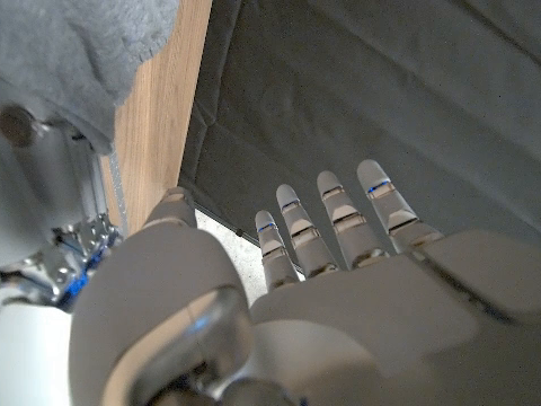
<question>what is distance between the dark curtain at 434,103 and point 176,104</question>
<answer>I'd say 450 millimetres.</answer>
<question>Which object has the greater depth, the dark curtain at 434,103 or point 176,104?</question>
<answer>I think point 176,104.</answer>
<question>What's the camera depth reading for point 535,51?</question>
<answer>Point 535,51 sits about 337 millimetres away.</answer>
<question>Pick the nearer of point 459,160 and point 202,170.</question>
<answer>It's point 459,160.</answer>
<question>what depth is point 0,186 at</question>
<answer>Point 0,186 sits about 88 millimetres away.</answer>
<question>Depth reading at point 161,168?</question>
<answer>Around 602 millimetres.</answer>
